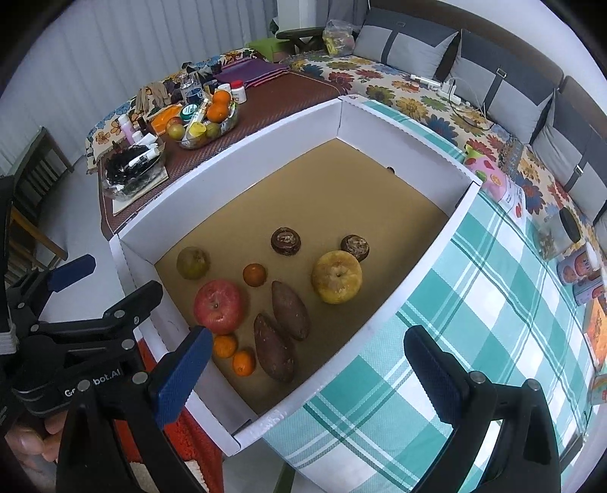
From the lens, the point at <192, 217> is about 34.0 centimeters away.
From the lens, the point at <298, 172> is about 40.9 centimeters away.
From the lens, the point at <195, 77> is about 58.2 centimeters away.
From the lens, the point at <158, 101> is about 74.9 centimeters away.
From the lens, the point at <115, 346> is about 7.7 centimeters away.
From the lens, the point at <174, 159> is about 56.6 centimeters away.
distance from the point at <158, 101> to the point at <298, 172> is roughly 97.6 centimeters
